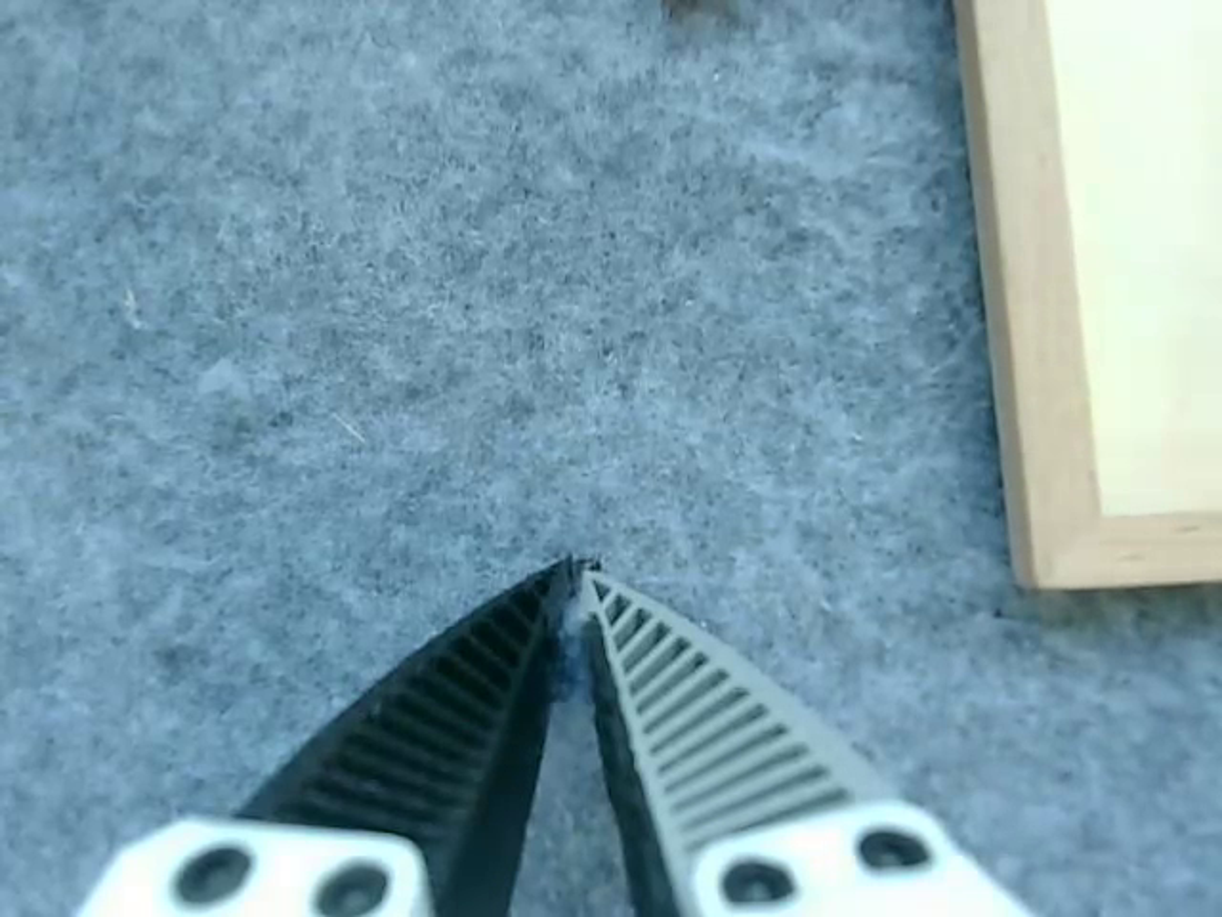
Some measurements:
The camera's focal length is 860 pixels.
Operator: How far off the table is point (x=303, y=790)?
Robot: 4.8 cm
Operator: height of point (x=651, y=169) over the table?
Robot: 0.0 cm
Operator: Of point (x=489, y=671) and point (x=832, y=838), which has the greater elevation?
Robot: point (x=832, y=838)
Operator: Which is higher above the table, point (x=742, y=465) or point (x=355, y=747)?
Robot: point (x=355, y=747)
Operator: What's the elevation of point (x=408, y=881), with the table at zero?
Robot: 6.0 cm
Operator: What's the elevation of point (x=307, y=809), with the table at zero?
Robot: 4.9 cm
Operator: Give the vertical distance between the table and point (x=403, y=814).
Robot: 4.8 cm
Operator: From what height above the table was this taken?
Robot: 13.0 cm
